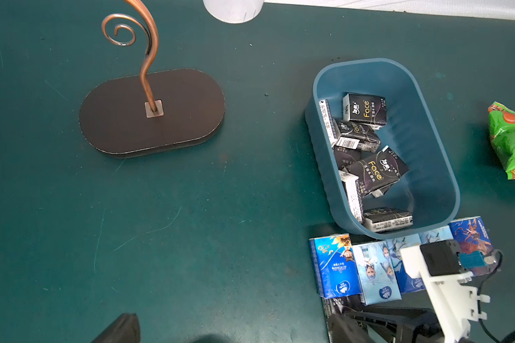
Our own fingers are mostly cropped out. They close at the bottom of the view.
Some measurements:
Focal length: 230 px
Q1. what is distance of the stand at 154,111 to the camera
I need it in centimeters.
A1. Approx. 34.4 cm

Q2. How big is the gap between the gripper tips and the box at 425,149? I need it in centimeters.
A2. Approx. 37.0 cm

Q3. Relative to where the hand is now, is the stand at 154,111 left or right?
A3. Left

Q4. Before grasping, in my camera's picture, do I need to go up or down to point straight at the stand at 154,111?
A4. Up

